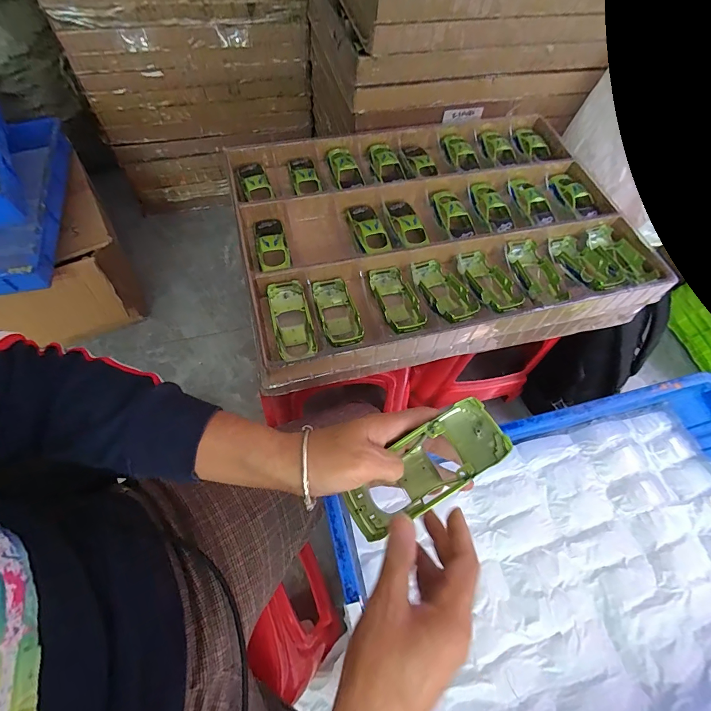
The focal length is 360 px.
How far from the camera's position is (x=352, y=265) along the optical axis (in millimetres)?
557

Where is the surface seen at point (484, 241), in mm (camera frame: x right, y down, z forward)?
(211, -187, 595)

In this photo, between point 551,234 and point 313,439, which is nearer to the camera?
point 313,439

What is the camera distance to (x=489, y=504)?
45.3 centimetres

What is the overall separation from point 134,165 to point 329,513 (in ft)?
4.147

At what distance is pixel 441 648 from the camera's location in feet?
0.696

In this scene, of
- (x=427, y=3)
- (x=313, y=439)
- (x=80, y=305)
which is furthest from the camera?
(x=80, y=305)

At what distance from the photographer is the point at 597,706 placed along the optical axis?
0.366m

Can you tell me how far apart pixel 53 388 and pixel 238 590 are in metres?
0.274

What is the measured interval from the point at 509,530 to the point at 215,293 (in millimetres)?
1085

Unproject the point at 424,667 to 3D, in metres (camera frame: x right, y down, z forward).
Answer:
(0.039, 0.177, 0.206)

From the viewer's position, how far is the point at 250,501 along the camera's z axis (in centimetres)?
42.0

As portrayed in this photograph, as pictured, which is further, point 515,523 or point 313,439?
point 515,523

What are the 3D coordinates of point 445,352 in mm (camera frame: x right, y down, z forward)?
(141, -4, 570)

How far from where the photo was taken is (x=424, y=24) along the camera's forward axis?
0.696 metres

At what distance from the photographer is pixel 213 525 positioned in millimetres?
396

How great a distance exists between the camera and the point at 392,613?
219mm

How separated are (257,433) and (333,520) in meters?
0.165

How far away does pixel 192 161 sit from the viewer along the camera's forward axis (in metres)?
1.221

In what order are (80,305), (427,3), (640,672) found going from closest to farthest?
(640,672)
(427,3)
(80,305)

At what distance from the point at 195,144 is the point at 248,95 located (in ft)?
0.767

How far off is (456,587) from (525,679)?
254 millimetres

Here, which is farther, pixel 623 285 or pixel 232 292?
pixel 232 292
